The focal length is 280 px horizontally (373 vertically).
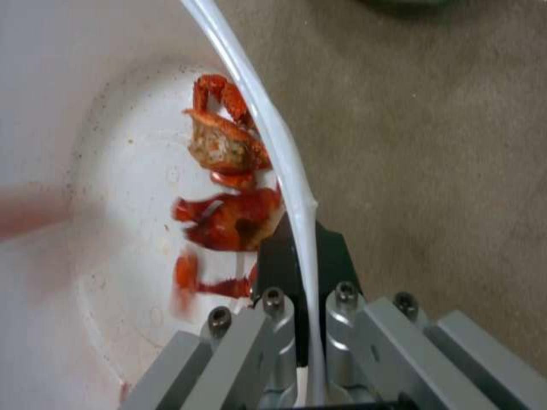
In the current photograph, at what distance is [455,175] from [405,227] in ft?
0.423

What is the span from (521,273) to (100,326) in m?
0.729

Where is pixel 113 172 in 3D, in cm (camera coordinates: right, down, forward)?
(-11.7, -1.9, 20.4)

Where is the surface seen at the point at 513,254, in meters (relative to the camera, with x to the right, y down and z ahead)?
(0.491, 0.073, 0.565)

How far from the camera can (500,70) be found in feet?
1.781

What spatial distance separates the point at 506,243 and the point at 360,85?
39.0cm

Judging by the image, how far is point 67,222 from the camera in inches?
8.26

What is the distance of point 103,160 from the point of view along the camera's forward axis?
20.4cm

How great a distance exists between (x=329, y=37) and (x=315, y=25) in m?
0.041

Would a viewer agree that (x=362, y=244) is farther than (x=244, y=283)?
Yes

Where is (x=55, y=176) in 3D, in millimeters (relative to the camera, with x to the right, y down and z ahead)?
(-157, -17, 200)

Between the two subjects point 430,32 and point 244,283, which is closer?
point 244,283

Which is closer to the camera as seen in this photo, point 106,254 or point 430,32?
point 106,254

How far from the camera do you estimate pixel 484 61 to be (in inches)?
21.68

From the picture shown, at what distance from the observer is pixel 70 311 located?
8.11 inches

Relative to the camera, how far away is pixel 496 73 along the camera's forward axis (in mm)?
546

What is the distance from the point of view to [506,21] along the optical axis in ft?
1.749

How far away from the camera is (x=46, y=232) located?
20.2 centimetres

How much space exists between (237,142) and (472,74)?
0.601 m

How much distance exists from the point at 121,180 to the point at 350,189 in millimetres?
556

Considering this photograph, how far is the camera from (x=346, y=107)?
2.148 ft
